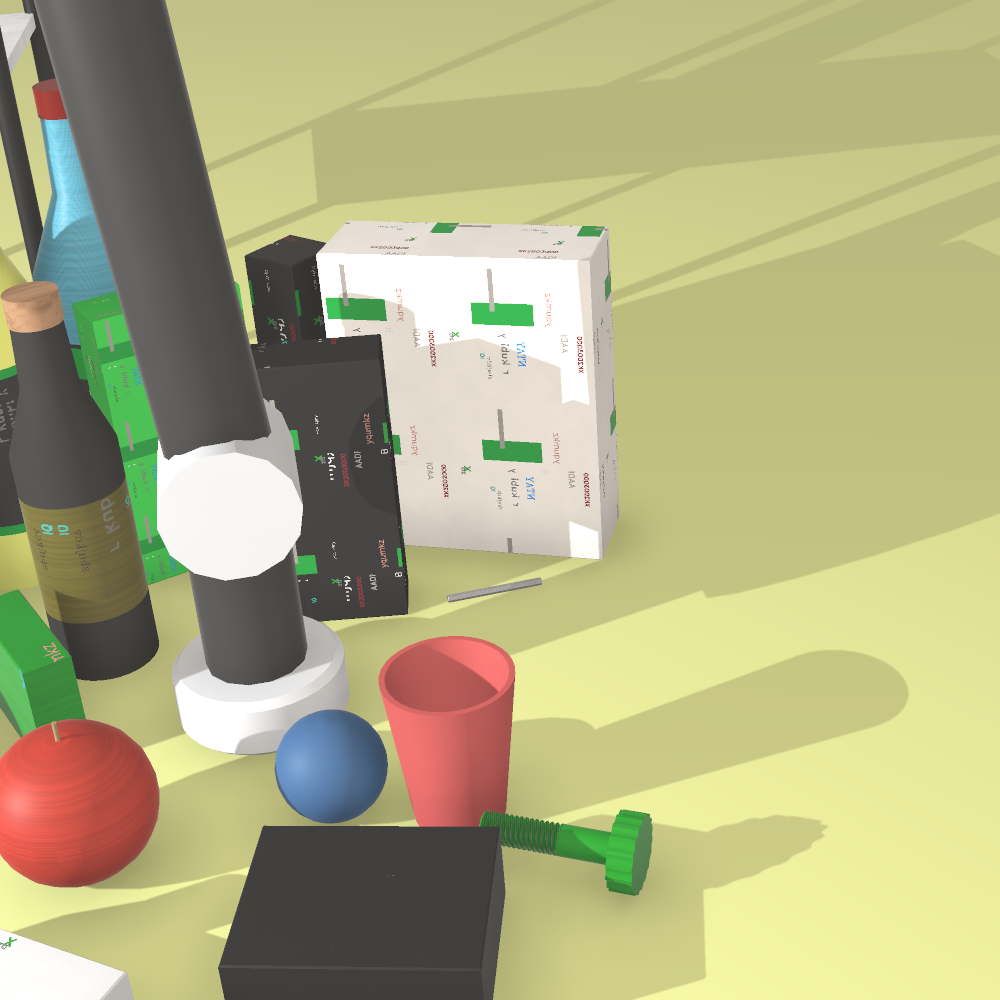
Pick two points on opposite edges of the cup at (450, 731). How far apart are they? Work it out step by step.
True size ~ 5.7 cm
Endpoints: (391, 731), (510, 731)
Size in pixels = 510 - 391 = 119 px
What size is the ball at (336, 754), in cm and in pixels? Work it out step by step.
True size ~ 5.5 cm
Endpoints: (306, 816), (356, 715)
Size in pixels = sqrt((356 - 306)**2 + (816 - 715)**2) = 113 px
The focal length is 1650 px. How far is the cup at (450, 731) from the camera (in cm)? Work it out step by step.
Distance from the camera = focal length * true size / size in pixels = 1650 * 5.7 / 119 = 79.0 cm
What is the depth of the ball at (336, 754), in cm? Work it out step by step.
Distance from the camera = focal length * true size / size in pixels = 1650 * 5.5 / 113 = 80.3 cm
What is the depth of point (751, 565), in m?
1.026
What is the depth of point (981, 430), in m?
1.160
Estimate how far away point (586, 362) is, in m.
0.977
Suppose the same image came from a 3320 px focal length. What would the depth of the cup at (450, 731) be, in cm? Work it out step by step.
Distance from the camera = focal length * true size / size in pixels = 3320 * 5.7 / 119 = 159.0 cm
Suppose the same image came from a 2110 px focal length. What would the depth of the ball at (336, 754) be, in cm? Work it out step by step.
Distance from the camera = focal length * true size / size in pixels = 2110 * 5.5 / 113 = 102.7 cm
